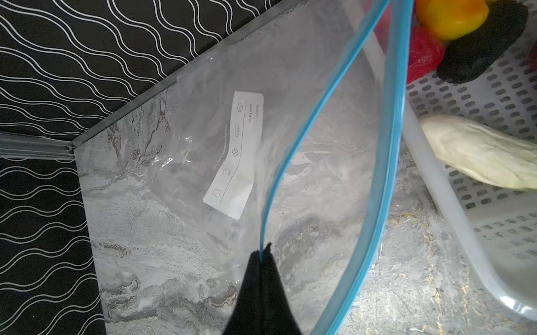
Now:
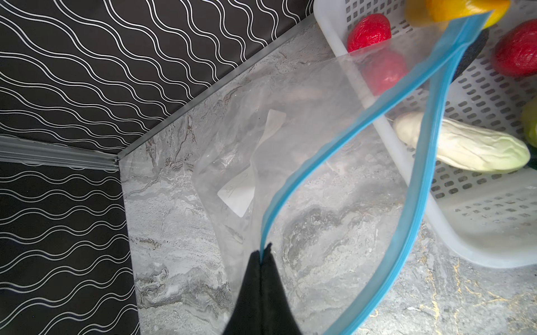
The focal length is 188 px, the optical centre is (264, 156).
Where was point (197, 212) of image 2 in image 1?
[174, 215]
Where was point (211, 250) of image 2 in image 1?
[190, 260]
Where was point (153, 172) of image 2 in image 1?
[118, 165]
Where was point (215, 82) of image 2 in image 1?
[193, 58]
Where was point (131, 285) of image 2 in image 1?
[97, 294]
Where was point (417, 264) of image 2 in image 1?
[424, 283]
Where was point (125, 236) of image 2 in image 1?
[87, 238]
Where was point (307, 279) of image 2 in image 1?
[301, 295]
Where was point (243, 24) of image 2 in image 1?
out of view
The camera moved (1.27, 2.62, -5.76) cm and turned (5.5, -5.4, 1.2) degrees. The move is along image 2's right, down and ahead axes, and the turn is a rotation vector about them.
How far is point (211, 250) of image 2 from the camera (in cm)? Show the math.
In image 1: (190, 260)
Lens distortion: small, but non-square pixels can throw off triangulation
Estimated depth ~ 37.7 cm
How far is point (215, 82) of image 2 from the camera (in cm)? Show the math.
In image 1: (193, 58)
Lens distortion: small, but non-square pixels can throw off triangulation
Estimated depth ~ 47.0 cm
